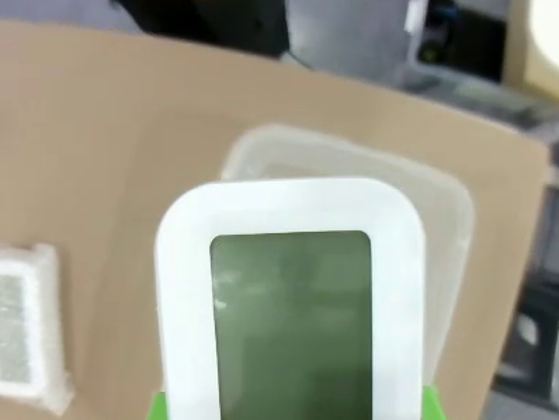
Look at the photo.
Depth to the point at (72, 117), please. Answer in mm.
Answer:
515
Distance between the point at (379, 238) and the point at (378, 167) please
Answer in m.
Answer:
0.306
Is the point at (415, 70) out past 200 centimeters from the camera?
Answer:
No
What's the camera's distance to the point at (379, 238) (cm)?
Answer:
11.3
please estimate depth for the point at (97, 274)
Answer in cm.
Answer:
50.5
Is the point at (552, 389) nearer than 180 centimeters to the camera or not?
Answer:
Yes
